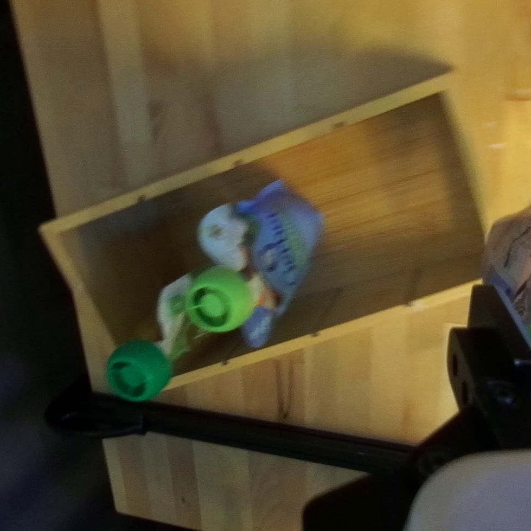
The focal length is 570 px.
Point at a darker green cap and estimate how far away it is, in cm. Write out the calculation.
Position in the image: (139, 370)
Opposite edges: (112, 390), (162, 351)
Span in pixels = √((162 − 112)² + (390 − 351)²) = 63 px
True span ≈ 3.6 cm
Depth = focal length × true span ÷ span in pixels = 570 × 3.6 ÷ 63 = 32.6 cm
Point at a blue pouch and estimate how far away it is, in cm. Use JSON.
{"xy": [283, 241], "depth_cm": 35.8}
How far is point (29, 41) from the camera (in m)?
0.427
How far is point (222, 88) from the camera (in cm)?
40.4
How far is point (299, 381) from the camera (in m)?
0.487
